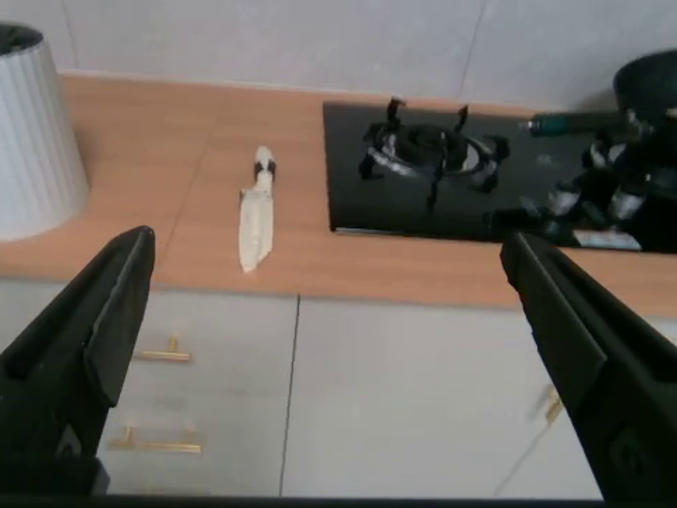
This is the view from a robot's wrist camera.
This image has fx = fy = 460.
> Does the camera see the surface at (674, 196) from a shorter distance than the knife at pixel (254, 226)?
no
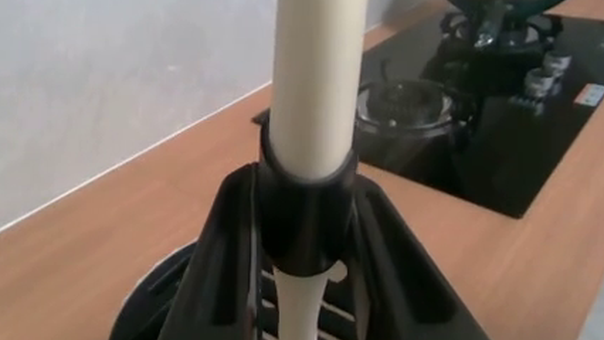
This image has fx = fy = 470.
> Does the camera see the surface at (549, 206) from a shorter distance than the black cooktop at pixel (511, 109)?
yes
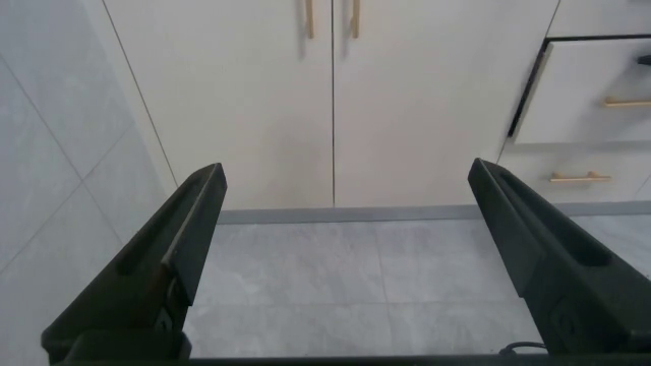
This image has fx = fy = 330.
> Does the camera see the surface at (185, 106) from a shorter distance than the floor at pixel (336, 284)?
yes
